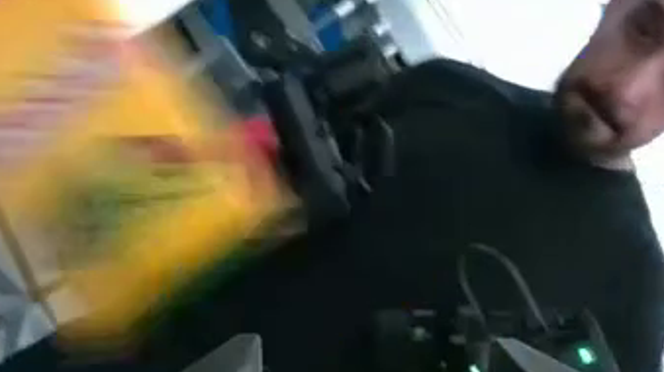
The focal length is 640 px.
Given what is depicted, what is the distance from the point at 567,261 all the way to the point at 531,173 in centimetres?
9.9

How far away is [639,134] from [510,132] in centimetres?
12.7

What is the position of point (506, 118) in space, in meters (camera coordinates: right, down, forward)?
(0.191, -0.073, 0.713)

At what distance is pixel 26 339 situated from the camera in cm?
185.7

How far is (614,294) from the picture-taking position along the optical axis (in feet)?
2.143

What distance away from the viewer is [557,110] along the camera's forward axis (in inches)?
27.20

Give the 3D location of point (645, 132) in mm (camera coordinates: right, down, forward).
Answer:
(313, -53, 649)

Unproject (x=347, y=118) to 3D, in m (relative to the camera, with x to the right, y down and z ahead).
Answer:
(0.015, -0.067, 0.659)

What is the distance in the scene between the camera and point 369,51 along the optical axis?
674 millimetres

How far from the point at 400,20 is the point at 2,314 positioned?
3.432m

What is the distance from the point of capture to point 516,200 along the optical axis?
659 millimetres

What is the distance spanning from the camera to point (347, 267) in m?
0.624

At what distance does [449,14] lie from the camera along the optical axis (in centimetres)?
439.8

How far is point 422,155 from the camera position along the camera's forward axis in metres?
0.676

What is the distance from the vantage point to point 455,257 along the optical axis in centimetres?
63.2
